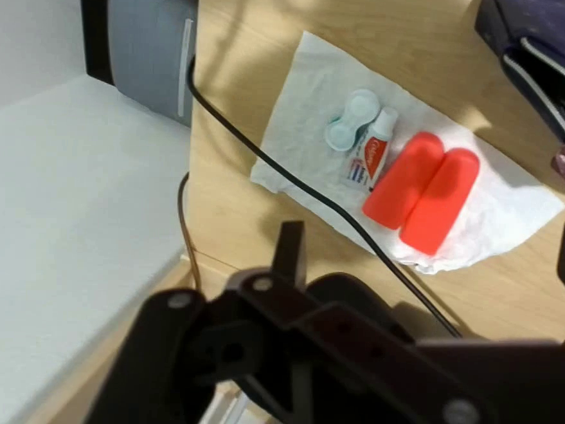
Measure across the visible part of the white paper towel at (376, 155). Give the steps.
True size ≈ 26.7 cm
Edges: (282, 89), (509, 249)
Size in the image = sqrt((509 - 282)^2 + (249 - 89)^2) = 278 px
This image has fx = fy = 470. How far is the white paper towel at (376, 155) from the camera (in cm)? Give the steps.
Distance = focal length * true size / size in the image = 470 * 26.7 / 278 = 45.1 cm
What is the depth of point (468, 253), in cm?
47.0
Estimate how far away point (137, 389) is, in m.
0.084
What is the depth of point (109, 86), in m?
1.392
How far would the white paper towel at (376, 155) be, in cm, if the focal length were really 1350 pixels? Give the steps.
Distance = focal length * true size / size in the image = 1350 * 26.7 / 278 = 129.7 cm
